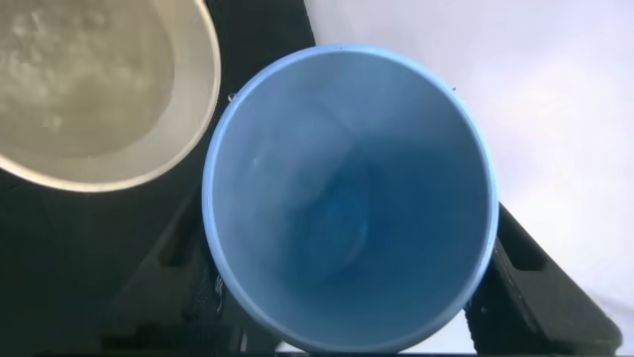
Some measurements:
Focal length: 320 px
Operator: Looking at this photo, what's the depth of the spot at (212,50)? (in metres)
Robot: About 0.125 metres.
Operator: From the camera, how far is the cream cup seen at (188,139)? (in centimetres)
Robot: About 13.4 centimetres.
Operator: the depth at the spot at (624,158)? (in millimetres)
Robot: About 372 millimetres.
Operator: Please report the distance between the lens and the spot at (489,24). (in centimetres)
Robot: About 32.6 centimetres.
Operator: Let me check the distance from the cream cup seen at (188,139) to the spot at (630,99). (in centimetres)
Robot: About 46.6 centimetres.
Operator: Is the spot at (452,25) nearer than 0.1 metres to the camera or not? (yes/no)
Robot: No.
